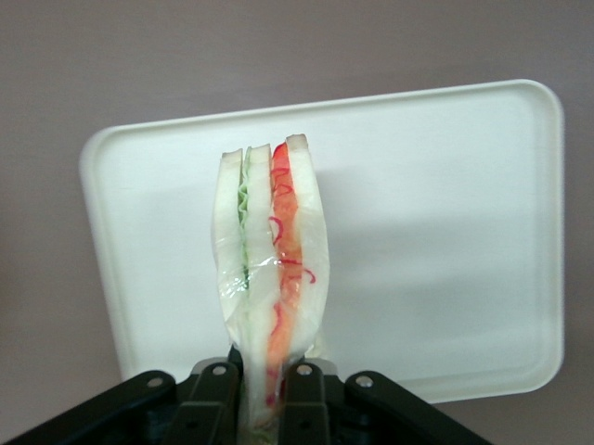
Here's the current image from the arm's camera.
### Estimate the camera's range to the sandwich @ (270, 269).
0.140 m

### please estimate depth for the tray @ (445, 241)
0.302 m

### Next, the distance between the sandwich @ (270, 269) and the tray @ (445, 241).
0.210 m

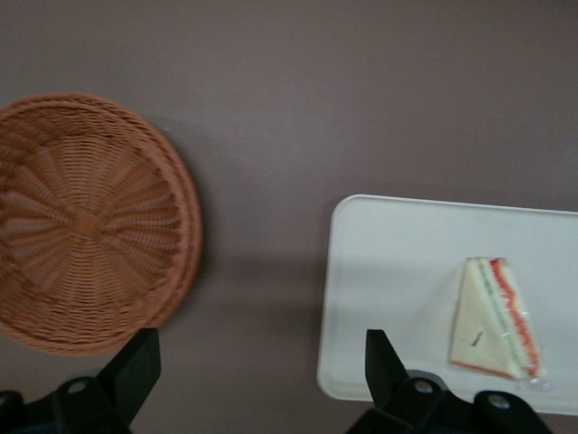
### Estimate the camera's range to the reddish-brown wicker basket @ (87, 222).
0.424 m

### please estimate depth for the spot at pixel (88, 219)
0.423 m

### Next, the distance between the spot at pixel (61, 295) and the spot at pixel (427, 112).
0.506 m

